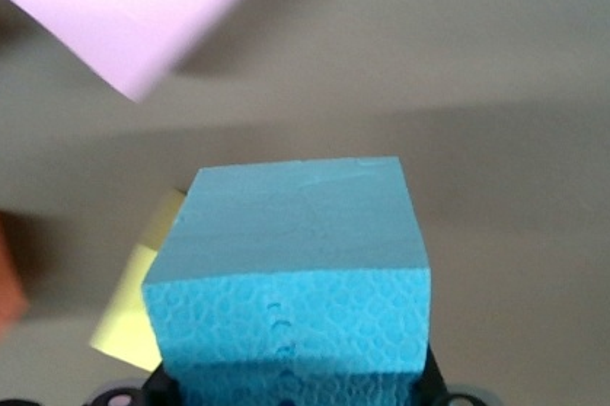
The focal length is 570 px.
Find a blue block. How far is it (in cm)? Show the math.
Position in the image: (286, 290)
Edges: (155, 330), (427, 317)
Apparent span = sqrt((427 - 155)^2 + (330 - 317)^2) = 272 px
Real span ≈ 5.8 cm
Distance = focal length * real span / apparent span = 570 * 5.8 / 272 = 12.2 cm
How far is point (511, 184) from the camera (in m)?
0.30
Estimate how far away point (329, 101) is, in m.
0.28
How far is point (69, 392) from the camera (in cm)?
32.9
